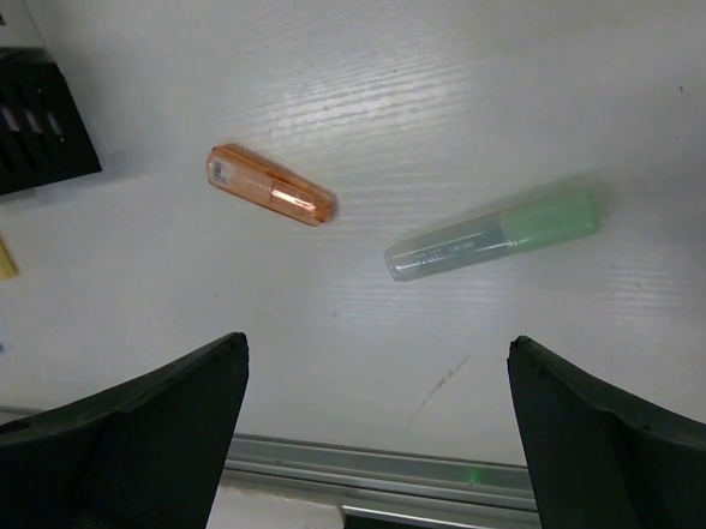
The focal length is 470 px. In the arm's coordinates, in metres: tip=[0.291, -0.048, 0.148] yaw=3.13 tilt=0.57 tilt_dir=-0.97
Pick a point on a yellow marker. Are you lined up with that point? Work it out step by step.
Yellow marker: pixel (9, 270)
Spot straight below the gripper: (467, 229)
Gap right in the image ≈ -0.422 m
Gap up in the image ≈ -0.083 m
Image right, in the arm's axes = (cos(yaw), sin(yaw)) = (cos(3.13), sin(3.13)) = (-1.000, 0.012)
Image up, in the arm's axes = (-sin(yaw), cos(yaw)) = (-0.012, -1.000)
Move = gap right × image right + gap up × image up = -0.422 × (-1.000, 0.012) + (-0.083) × (-0.012, -1.000) = (0.423, 0.078) m
Target = tip + move = (0.291, -0.048) + (0.423, 0.078) = (0.714, 0.030) m
Distance to move = √(0.423² + 0.078²) = 0.430 m
Lined up (within 0.02 m)? 0.430 ≥ 0.02, so no
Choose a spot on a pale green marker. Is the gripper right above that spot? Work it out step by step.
Pale green marker: pixel (558, 218)
Spot straight below the gripper: (467, 229)
Gap right in the image ≈ 0.047 m
Gap up in the image ≈ 0.013 m
Image right, in the arm's axes = (cos(yaw), sin(yaw)) = (cos(3.13), sin(3.13)) = (-1.000, 0.012)
Image up, in the arm's axes = (-sin(yaw), cos(yaw)) = (-0.012, -1.000)
Move = gap right × image right + gap up × image up = 0.047 × (-1.000, 0.012) + 0.013 × (-0.012, -1.000) = (-0.047, -0.012) m
Target = tip + move = (0.291, -0.048) + (-0.047, -0.012) = (0.244, -0.060) m
Distance to move = √((-0.047)² + (-0.012)²) = 0.049 m
Lined up (within 0.02 m)? 0.049 ≥ 0.02, so no
